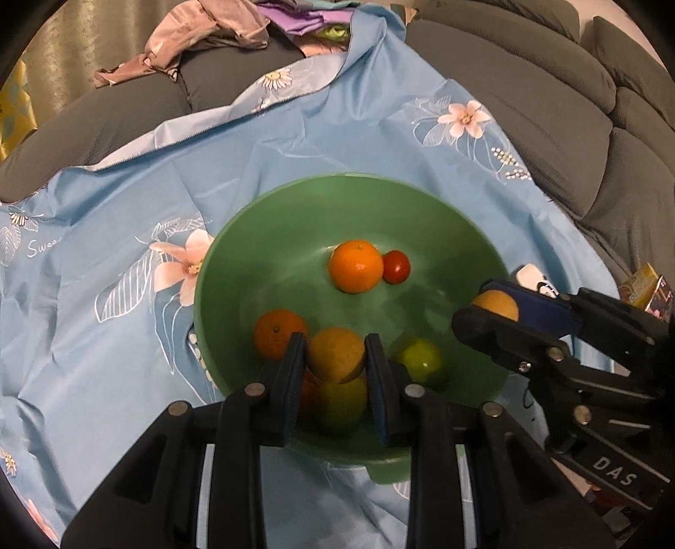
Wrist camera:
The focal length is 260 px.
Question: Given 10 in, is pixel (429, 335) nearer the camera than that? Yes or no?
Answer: Yes.

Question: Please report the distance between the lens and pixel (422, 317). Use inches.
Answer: Approx. 8.3 in.

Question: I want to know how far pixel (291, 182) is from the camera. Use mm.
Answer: Approx. 191 mm.

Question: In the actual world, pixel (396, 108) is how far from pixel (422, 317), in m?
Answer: Approx. 0.471 m.

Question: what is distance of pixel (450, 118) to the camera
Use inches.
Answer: Approx. 17.0 in.

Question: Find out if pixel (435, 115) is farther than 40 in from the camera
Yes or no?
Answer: No.

